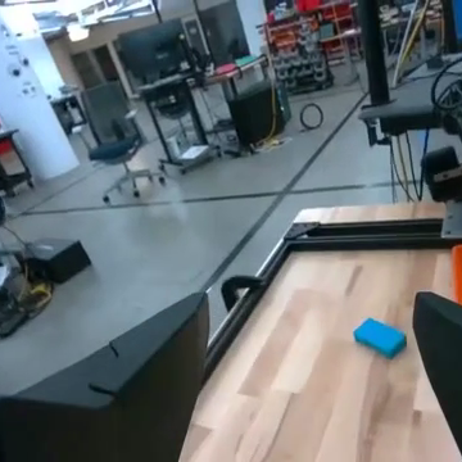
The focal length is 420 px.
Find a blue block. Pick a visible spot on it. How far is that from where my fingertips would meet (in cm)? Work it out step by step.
Where the fingertips would meet: pixel (315, 308), depth ~ 11.0 cm
Blue block: pixel (381, 336), depth ~ 53.8 cm
Forward = object depth - fingertip depth = 53.8 - 11.0 = 42.8 cm
Right of the fingertips ~ 12.5 cm
Down from the fingertips ~ 11.2 cm
Straight-line distance = sqrt(forward**2 + right**2 + down**2) = sqrt(42.8**2 + 12.5**2 + 11.2**2) = 46.0 cm
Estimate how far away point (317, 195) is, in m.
3.368
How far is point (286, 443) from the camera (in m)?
0.453
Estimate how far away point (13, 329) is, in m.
2.765
